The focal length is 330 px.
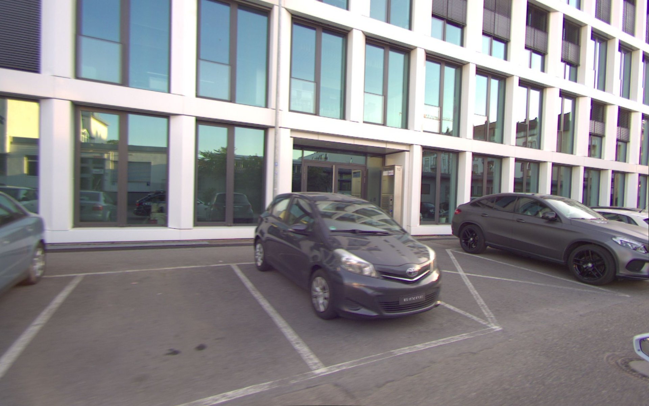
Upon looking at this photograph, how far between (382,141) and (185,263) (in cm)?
792

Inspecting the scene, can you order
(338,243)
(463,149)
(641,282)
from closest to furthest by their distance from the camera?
(338,243) < (641,282) < (463,149)

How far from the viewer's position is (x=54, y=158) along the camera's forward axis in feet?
25.0

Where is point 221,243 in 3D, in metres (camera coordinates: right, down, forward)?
(-2.77, 0.95, 8.79)

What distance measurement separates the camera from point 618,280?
6.87 metres

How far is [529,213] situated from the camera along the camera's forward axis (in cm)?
786

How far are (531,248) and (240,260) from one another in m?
6.59

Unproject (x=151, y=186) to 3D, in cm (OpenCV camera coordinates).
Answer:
(-466, -49, 887)

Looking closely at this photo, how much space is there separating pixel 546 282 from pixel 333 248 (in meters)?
4.88

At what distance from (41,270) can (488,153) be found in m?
15.1

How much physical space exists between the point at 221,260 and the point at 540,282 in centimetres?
634

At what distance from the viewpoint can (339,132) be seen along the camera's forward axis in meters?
10.9

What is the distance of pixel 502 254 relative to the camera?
898 cm

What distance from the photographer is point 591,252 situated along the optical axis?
6723 millimetres

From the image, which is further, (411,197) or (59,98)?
(411,197)

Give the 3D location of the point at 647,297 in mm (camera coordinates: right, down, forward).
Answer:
(5524, 1522, 5740)

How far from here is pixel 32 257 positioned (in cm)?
517

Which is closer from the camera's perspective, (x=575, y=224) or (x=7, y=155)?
(x=575, y=224)

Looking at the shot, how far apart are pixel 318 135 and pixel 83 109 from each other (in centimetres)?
627

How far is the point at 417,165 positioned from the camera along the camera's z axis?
12492mm

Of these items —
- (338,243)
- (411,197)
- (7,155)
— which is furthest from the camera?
(7,155)

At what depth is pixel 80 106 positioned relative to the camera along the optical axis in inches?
319
